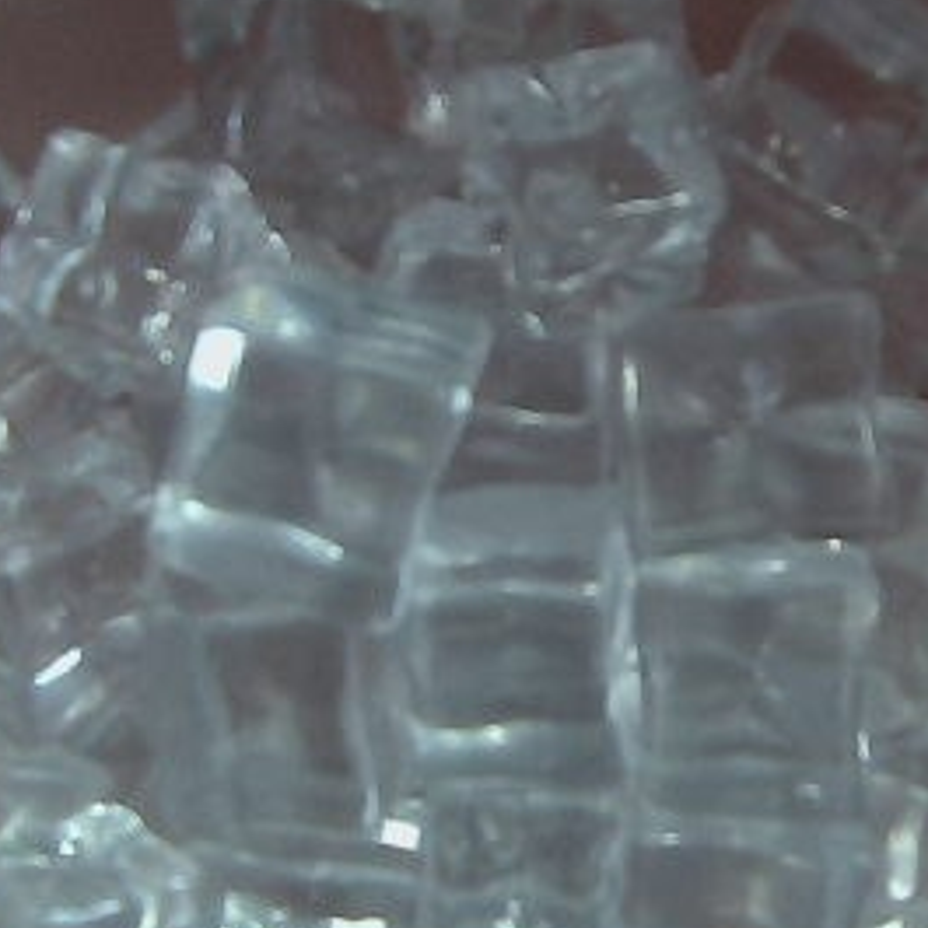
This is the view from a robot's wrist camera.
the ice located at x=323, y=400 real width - 2.3 cm
